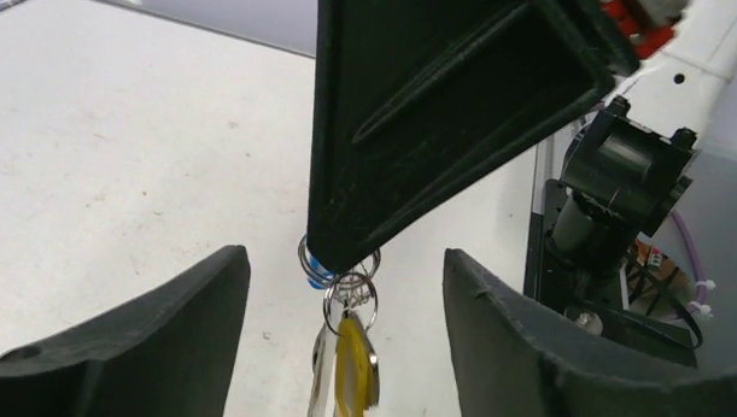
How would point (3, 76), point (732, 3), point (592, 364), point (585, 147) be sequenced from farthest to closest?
point (3, 76) → point (585, 147) → point (732, 3) → point (592, 364)

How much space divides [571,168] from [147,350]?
359 mm

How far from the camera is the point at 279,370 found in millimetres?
353

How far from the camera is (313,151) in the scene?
0.124 meters

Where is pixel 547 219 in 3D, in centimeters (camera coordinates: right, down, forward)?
(16.7, 1.1, 49.0)

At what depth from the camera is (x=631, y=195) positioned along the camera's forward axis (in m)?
0.367

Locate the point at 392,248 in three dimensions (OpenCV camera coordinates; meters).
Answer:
(0.021, 0.034, 0.450)

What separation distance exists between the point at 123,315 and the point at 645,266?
0.495 meters

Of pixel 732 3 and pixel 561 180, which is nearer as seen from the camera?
pixel 732 3

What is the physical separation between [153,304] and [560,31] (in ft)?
0.301

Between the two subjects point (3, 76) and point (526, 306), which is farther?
point (3, 76)

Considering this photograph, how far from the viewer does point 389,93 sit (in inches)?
4.57

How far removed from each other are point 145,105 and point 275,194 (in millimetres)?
199

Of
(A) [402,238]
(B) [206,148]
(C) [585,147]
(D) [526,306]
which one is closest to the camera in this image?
(D) [526,306]

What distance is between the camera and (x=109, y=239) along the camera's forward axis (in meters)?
0.414

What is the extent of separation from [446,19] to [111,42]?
0.654m

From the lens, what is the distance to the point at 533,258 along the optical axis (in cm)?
46.4

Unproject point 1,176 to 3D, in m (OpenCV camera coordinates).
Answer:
(-0.321, -0.028, 0.447)

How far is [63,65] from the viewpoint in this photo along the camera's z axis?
58.8 centimetres

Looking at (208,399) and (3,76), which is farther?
(3,76)

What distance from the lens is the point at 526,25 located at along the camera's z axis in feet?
0.343

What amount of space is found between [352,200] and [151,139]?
1.462ft

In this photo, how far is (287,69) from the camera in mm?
652
